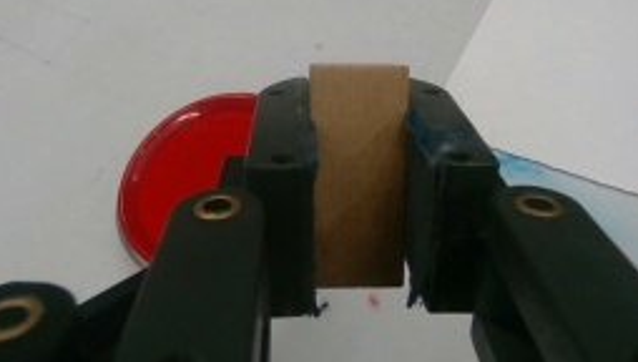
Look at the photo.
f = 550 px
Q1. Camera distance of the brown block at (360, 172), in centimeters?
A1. 9.6cm

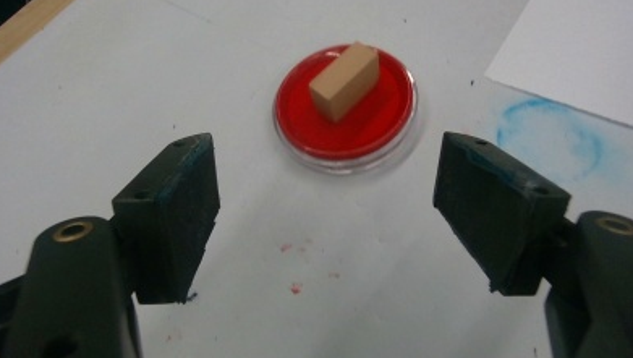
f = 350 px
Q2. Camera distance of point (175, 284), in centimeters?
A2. 7.9cm

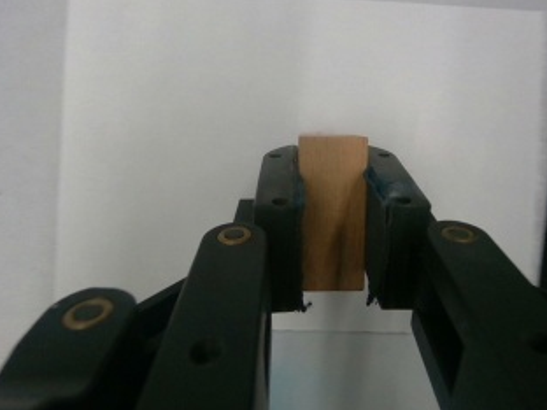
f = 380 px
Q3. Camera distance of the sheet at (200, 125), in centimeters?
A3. 12.1cm

